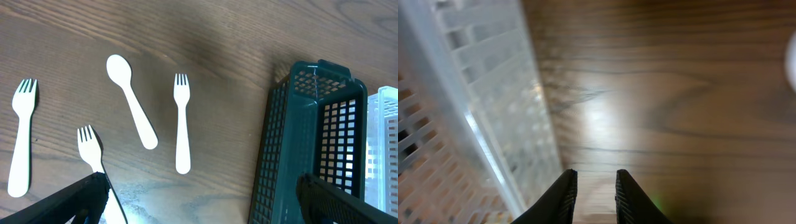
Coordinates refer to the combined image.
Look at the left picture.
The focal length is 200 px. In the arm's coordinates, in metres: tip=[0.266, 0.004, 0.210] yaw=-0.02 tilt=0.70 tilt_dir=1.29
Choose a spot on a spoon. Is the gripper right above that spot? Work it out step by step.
Spoon: pixel (131, 102)
Where the gripper would land: (168, 164)
Offset right in the image ≈ -0.061 m
Offset up in the image ≈ 0.092 m
Image right, in the arm's axes = (cos(yaw), sin(yaw)) = (cos(-0.02), sin(-0.02)) = (1.000, -0.020)
Image up, in the arm's axes = (-sin(yaw), cos(yaw)) = (0.020, 1.000)
Move = offset right · image right + offset up · image up = -0.061 · (1.000, -0.020) + 0.092 · (0.020, 1.000) = (-0.059, 0.093) m
New position = tip + move = (0.266, 0.004) + (-0.059, 0.093) = (0.207, 0.097) m
Length of the move = √((-0.059)² + 0.093²) = 0.110 m
Lined up (within 0.02 m)? 0.110 ≥ 0.02, so no
